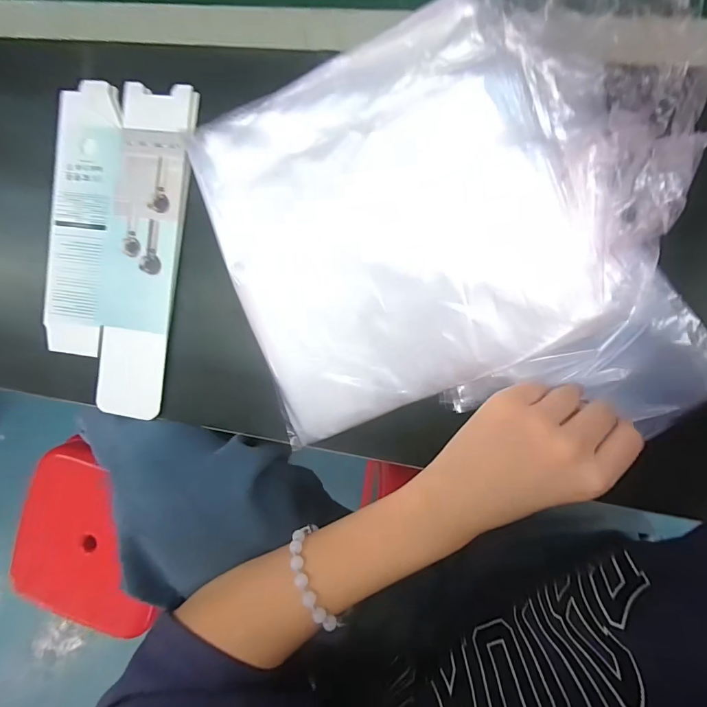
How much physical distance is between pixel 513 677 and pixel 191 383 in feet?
1.104

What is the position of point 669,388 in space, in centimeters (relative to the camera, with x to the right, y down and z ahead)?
(22.4, 2.5, 27.1)

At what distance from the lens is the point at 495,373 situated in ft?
0.909

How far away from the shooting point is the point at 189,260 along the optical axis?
0.324m

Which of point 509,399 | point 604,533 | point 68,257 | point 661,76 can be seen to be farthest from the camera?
point 604,533

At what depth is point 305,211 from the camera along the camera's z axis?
281mm

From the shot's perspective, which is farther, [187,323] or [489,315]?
[187,323]

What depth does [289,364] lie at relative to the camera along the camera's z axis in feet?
0.964

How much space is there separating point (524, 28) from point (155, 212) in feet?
0.993

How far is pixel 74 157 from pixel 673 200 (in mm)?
438

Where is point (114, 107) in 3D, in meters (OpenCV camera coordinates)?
(-0.198, -0.204, 0.317)

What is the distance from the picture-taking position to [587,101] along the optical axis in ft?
0.874

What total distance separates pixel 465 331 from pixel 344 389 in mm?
100

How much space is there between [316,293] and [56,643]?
1446 mm

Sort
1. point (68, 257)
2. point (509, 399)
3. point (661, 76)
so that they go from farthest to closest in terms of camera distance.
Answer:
point (68, 257) → point (661, 76) → point (509, 399)

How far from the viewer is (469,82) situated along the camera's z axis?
24.7cm

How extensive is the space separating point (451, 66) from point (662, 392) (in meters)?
0.266

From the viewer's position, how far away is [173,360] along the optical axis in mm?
328

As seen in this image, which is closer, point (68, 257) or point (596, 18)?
point (596, 18)

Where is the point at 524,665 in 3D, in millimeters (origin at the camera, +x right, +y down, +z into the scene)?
(126, 231, 283)

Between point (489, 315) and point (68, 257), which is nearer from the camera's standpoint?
point (489, 315)

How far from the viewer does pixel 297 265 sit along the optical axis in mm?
284

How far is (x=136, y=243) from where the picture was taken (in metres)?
0.318
